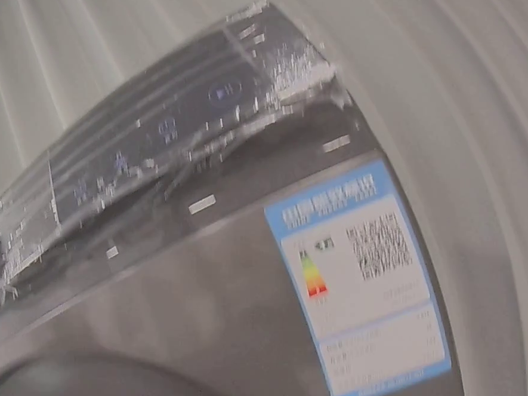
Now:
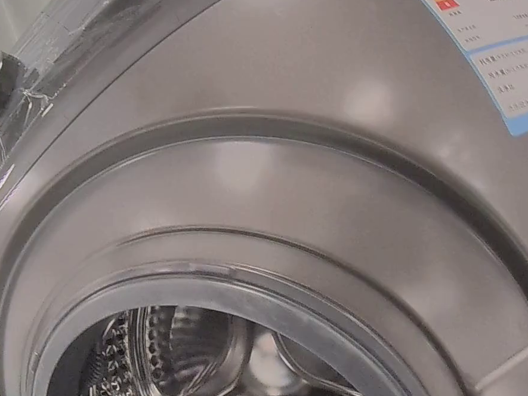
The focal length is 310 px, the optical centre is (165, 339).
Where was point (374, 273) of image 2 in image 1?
out of view
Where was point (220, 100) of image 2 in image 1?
[133, 347]
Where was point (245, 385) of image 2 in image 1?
out of view
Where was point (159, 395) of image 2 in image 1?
out of view
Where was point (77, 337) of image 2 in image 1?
out of view
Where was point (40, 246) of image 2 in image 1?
[14, 391]
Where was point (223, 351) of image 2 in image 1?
out of view
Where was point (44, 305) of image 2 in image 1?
out of view
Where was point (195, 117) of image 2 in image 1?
[117, 354]
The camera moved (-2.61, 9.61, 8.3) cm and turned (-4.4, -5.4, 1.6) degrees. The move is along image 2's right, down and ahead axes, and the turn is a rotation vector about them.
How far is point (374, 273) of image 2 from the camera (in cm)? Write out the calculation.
In image 1: out of view, so can't triangulate
Estimated depth ≈ 11.3 cm
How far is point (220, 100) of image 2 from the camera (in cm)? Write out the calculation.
In image 1: (133, 347)
Lens distortion: too large to triangulate
Estimated depth ≈ 11.5 cm
